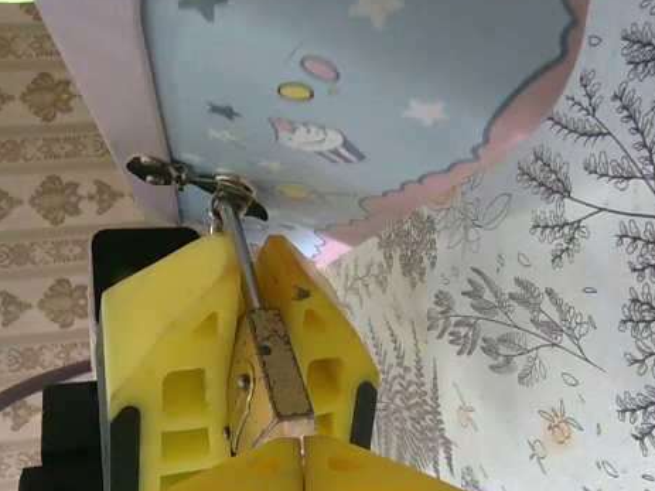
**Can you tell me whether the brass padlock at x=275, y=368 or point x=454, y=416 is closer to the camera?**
brass padlock at x=275, y=368

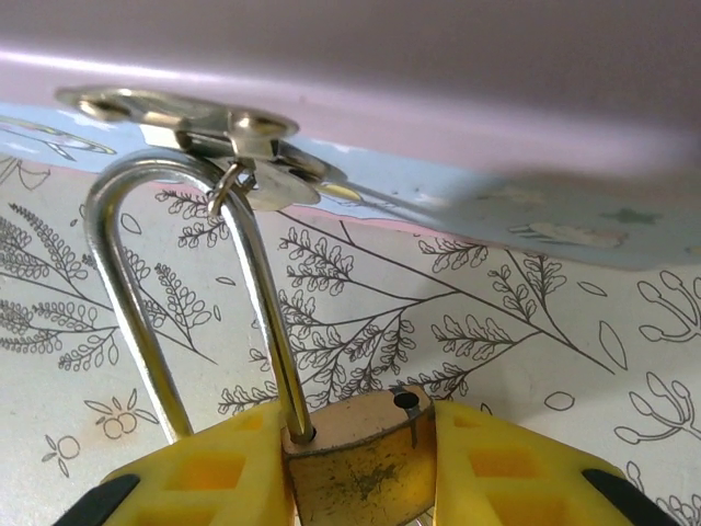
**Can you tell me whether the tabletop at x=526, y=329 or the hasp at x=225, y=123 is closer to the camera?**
hasp

